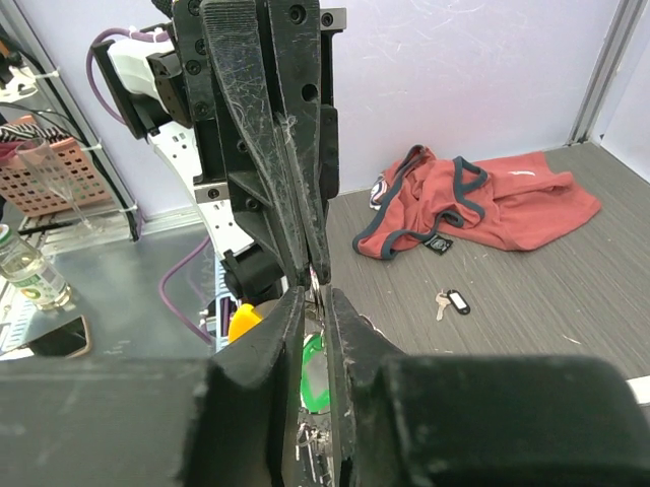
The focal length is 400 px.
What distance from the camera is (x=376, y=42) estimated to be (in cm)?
70.2

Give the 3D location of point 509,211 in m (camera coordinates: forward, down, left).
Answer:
(0.729, -0.067, -0.349)

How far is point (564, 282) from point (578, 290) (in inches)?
0.89

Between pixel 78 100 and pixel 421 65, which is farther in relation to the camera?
pixel 421 65

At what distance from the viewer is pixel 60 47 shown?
610 mm

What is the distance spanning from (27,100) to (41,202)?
12.75 inches

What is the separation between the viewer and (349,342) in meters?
0.090

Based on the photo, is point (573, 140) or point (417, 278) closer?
point (417, 278)

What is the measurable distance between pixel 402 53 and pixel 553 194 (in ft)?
1.246

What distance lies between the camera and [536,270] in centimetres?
65.0

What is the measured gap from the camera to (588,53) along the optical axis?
784 millimetres

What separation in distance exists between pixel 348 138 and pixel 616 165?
0.548 metres

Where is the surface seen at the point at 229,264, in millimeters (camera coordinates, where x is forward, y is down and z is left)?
(539, 22, 122)

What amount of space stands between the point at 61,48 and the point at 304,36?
0.634 metres

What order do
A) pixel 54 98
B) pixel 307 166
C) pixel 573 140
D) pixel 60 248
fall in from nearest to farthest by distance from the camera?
1. pixel 307 166
2. pixel 54 98
3. pixel 60 248
4. pixel 573 140

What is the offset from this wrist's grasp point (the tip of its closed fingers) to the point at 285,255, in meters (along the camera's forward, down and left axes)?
(0.016, -0.015, 0.012)

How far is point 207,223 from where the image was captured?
1.758 feet

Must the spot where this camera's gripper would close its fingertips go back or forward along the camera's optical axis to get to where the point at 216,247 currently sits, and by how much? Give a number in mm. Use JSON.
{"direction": "forward", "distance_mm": 394}

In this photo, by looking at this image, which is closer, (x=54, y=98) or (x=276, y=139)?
(x=276, y=139)

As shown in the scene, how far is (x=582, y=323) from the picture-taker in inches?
22.67

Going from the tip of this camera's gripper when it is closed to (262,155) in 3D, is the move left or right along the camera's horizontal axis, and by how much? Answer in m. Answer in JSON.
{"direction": "left", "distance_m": 0.021}

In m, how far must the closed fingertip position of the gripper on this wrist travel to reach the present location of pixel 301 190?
0.042

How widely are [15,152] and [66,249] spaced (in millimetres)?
206

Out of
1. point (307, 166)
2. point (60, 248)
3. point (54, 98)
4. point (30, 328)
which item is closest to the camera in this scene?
point (307, 166)

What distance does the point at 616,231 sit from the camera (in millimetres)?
684

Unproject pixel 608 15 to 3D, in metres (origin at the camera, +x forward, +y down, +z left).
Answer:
(0.740, -0.435, -0.541)

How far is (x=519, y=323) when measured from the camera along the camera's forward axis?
0.589 meters
